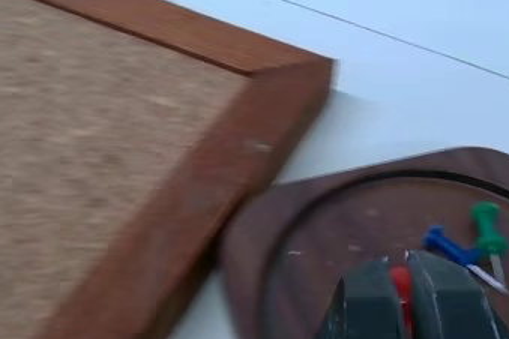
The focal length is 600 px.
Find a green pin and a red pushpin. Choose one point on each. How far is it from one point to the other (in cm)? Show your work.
Green pin: at (490, 242), depth ≈ 14.2 cm
Red pushpin: at (400, 273), depth ≈ 9.2 cm
Offset across the image ≈ 2.7 cm
Depth offset = 14.2 - 9.2 = 5.0 cm
Distance = sqrt(offset across the image^2 + depth offset^2) = sqrt(2.7^2 + 5.0^2) = 5.7 cm
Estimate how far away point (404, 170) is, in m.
0.155
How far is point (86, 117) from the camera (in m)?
0.158
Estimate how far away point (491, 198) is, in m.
0.156
